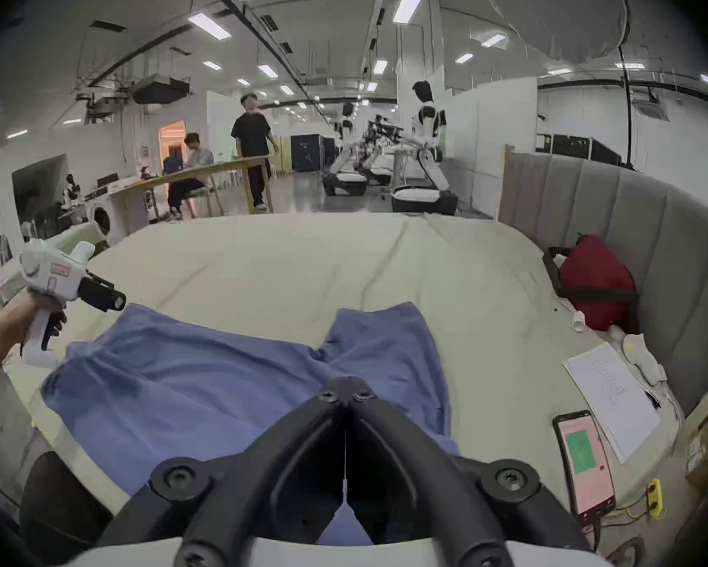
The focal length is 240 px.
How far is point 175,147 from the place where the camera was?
5216 millimetres

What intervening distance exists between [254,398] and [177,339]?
7.41 inches

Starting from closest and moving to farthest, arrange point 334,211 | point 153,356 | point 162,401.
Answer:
point 162,401 < point 153,356 < point 334,211

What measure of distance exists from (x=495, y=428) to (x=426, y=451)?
242 mm

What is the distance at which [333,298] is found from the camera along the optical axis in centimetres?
46.3

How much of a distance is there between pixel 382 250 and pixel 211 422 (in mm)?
575

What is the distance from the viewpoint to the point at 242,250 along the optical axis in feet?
2.241

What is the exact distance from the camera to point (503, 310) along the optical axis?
419mm

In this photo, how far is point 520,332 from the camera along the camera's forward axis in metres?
0.363

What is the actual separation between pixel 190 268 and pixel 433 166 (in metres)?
2.393

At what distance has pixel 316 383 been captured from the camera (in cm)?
28.0

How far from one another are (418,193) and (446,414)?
7.813 feet

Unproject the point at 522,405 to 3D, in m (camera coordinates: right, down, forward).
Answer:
(0.225, 0.162, 0.242)

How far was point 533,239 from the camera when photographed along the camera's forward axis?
0.724m

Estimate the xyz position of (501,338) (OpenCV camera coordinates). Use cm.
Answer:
(25.1, 9.4, 35.5)

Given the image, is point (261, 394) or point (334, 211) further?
point (334, 211)

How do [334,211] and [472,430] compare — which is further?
[334,211]

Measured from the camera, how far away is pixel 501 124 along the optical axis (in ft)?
6.605

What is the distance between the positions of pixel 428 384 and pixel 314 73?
31.435 ft

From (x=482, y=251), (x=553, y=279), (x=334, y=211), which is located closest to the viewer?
(x=553, y=279)

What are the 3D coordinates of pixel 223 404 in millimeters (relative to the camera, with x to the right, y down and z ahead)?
(-157, 149, 241)

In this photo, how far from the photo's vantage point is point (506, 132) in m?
1.989

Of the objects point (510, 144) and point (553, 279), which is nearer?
point (553, 279)
